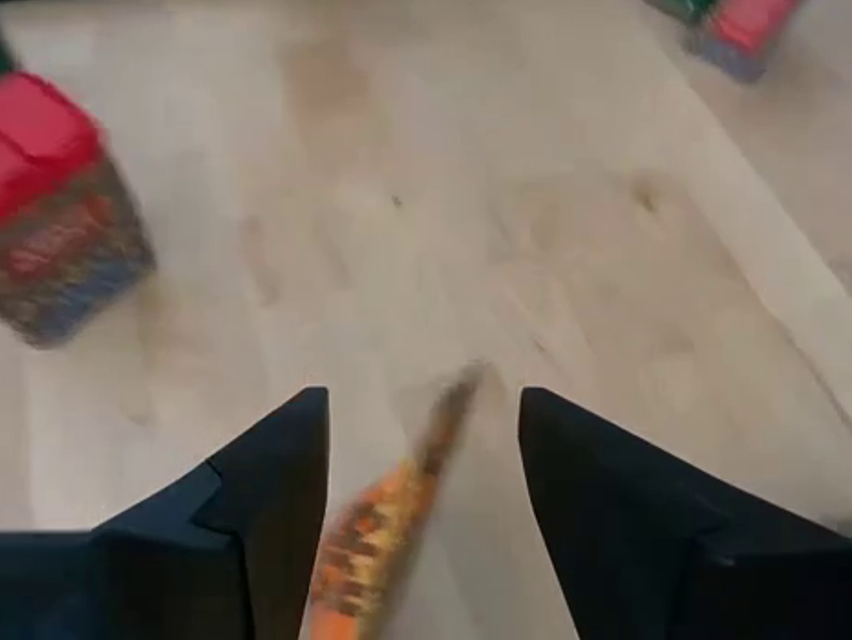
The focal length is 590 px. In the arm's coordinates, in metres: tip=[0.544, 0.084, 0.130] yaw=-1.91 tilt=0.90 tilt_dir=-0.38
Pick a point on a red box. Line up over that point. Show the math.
Red box: pixel (15, 213)
Spot straight below the gripper: (386, 547)
Error right in the picture ≈ -0.123 m
Error up in the picture ≈ 0.085 m
Picture right, in the arm's axes = (cos(yaw), sin(yaw)) = (cos(-1.91), sin(-1.91)) = (-0.333, -0.943)
Picture up, in the arm's axes = (-sin(yaw), cos(yaw)) = (0.943, -0.333)
Move = error right × picture right + error up × picture up = -0.123 × (-0.333, -0.943) + 0.085 × (0.943, -0.333) = (0.121, 0.088) m
Target = tip + move = (0.544, 0.084) + (0.121, 0.088) = (0.665, 0.172) m
Distance to move = √(0.121² + 0.088²) = 0.150 m
Lined up to begin with (within 0.02 m)? 0.150 ≥ 0.02, so no
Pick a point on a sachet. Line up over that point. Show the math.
Sachet: pixel (379, 520)
Spot straight below the gripper: (386, 547)
Error right in the picture ≈ -0.003 m
Error up in the picture ≈ 0.009 m
Picture right, in the arm's axes = (cos(yaw), sin(yaw)) = (cos(-1.91), sin(-1.91)) = (-0.333, -0.943)
Picture up, in the arm's axes = (-sin(yaw), cos(yaw)) = (0.943, -0.333)
Move = error right × picture right + error up × picture up = -0.003 × (-0.333, -0.943) + 0.009 × (0.943, -0.333) = (0.009, 0.000) m
Target = tip + move = (0.544, 0.084) + (0.009, 0.000) = (0.553, 0.084) m
Distance to move = √(0.009² + 0.000²) = 0.009 m
Lined up to begin with (within 0.02 m)? 0.009 < 0.02, so yes
